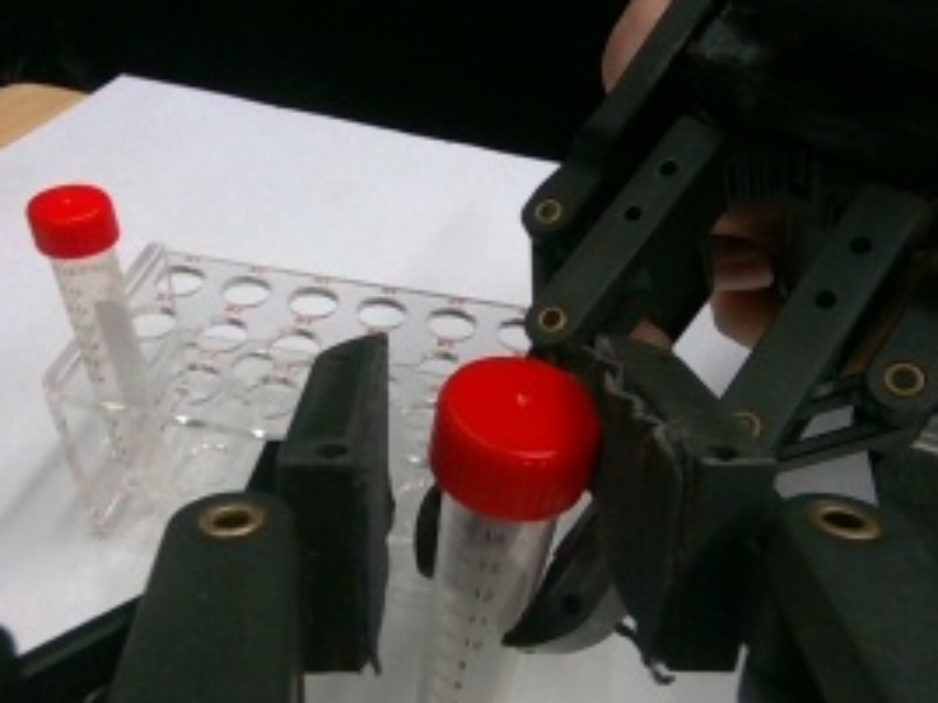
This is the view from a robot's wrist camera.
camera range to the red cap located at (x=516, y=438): 0.093 meters
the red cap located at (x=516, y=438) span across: 0.021 meters
